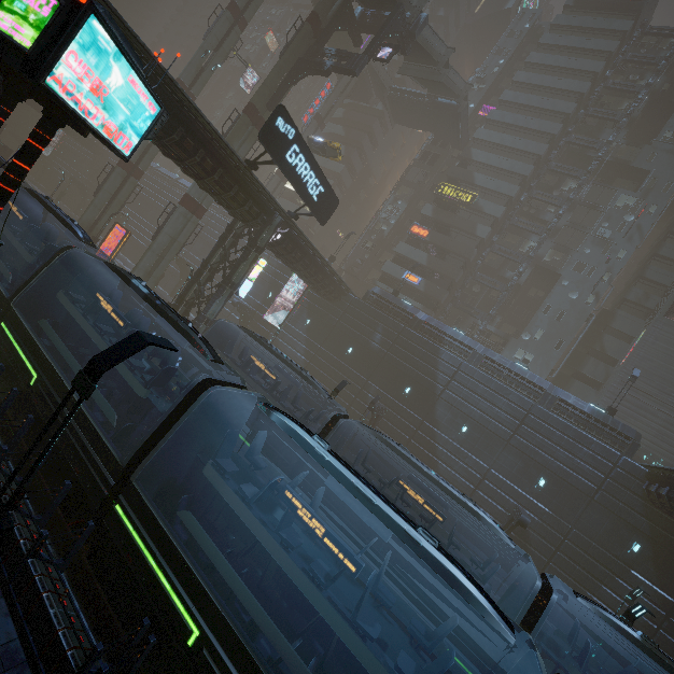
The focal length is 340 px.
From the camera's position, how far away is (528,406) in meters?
26.3

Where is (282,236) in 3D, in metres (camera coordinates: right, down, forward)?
(-3.80, -7.01, 24.07)

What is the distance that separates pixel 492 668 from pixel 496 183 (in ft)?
148

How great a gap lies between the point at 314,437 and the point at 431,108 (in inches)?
1944

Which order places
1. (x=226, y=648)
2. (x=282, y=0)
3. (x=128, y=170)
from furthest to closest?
1. (x=282, y=0)
2. (x=128, y=170)
3. (x=226, y=648)

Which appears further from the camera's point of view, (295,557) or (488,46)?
(488,46)

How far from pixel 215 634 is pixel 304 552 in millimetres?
2051

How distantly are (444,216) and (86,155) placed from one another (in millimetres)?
63243

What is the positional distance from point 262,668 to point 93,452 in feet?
19.6

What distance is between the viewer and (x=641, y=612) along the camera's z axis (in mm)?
12393

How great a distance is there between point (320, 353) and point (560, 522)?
22775 millimetres

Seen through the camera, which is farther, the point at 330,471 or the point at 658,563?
the point at 658,563

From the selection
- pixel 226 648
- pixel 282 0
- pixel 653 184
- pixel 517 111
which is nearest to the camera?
pixel 226 648

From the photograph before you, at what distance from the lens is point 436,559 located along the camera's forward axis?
19.9 feet

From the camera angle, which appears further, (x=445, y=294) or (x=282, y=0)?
(x=282, y=0)

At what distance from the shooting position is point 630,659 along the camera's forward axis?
20.9 m

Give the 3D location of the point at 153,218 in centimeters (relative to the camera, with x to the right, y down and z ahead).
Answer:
(-2648, -1712, 4968)

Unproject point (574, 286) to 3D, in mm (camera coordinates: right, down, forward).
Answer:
(26600, -5591, 38758)

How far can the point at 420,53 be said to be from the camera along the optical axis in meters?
33.5

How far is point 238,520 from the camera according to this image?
922cm

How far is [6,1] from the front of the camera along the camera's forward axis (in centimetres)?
518

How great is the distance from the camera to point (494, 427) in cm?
2670

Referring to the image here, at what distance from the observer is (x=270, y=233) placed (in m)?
23.5
